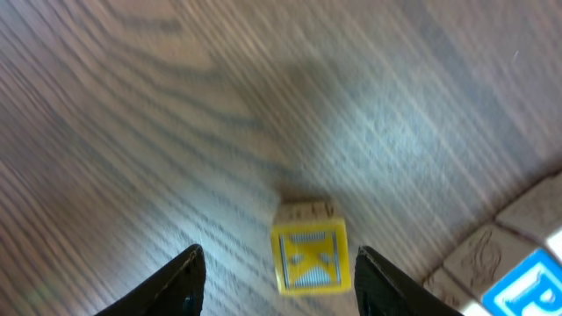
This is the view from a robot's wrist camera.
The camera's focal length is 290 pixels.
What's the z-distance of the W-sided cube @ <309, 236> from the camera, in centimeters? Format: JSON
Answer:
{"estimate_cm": 11.4}
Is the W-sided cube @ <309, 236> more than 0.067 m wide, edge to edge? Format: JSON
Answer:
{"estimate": false}
